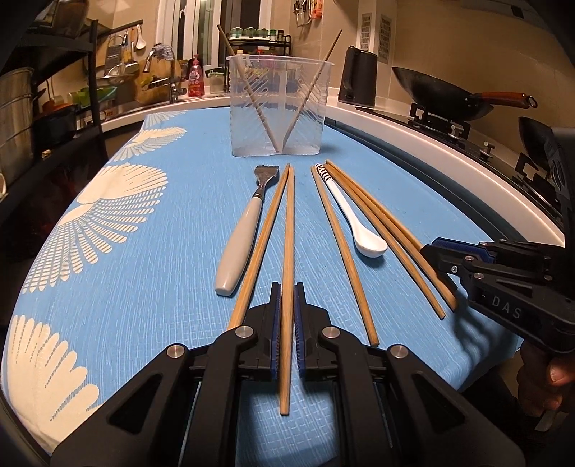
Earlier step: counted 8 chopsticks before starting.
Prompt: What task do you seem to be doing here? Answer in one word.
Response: Tidying

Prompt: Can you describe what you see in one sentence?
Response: In a kitchen, chopsticks and spoons lie on a blue table with white patterns, in front of a clear plastic container holding two more sticks, with a black gripper in the foreground and a wok on a stove to the right.

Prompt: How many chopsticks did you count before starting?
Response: I counted 8 chopsticks before starting.

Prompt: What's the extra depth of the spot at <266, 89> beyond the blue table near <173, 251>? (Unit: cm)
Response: 10.8

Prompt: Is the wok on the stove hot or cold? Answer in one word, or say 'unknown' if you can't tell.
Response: Unknown

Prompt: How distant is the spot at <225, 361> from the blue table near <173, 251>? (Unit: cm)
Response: 11.5

